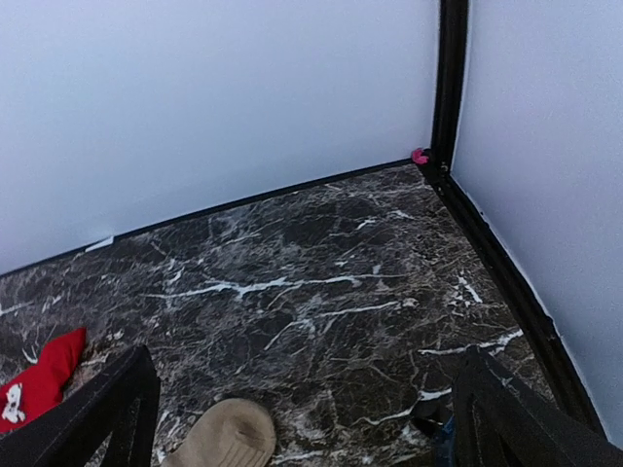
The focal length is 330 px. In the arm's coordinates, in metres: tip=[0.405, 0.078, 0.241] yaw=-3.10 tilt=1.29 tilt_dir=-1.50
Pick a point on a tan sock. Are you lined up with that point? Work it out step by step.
Tan sock: pixel (232, 435)
Spot straight below the gripper: (338, 432)
Gap right in the picture ≈ -0.099 m
Gap up in the picture ≈ -0.005 m
Picture right, in the arm's axes = (cos(yaw), sin(yaw)) = (cos(-3.10), sin(-3.10)) = (-0.999, -0.042)
Picture up, in the arm's axes = (-sin(yaw), cos(yaw)) = (0.042, -0.999)
Move = gap right × picture right + gap up × picture up = -0.099 × (-0.999, -0.042) + (-0.005) × (0.042, -0.999) = (0.099, 0.009) m
Target = tip + move = (0.405, 0.078) + (0.099, 0.009) = (0.504, 0.087) m
Length of the move = √(0.099² + 0.009²) = 0.099 m
Lined up (within 0.02 m)? 0.099 ≥ 0.02, so no
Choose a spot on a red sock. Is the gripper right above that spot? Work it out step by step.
Red sock: pixel (42, 381)
Spot straight below the gripper: (338, 432)
Gap right in the picture ≈ -0.365 m
Gap up in the picture ≈ 0.017 m
Picture right, in the arm's axes = (cos(yaw), sin(yaw)) = (cos(-3.10), sin(-3.10)) = (-0.999, -0.042)
Picture up, in the arm's axes = (-sin(yaw), cos(yaw)) = (0.042, -0.999)
Move = gap right × picture right + gap up × picture up = -0.365 × (-0.999, -0.042) + 0.017 × (0.042, -0.999) = (0.365, -0.002) m
Target = tip + move = (0.405, 0.078) + (0.365, -0.002) = (0.770, 0.076) m
Length of the move = √(0.365² + (-0.002)²) = 0.365 m
Lined up (within 0.02 m)? 0.365 ≥ 0.02, so no
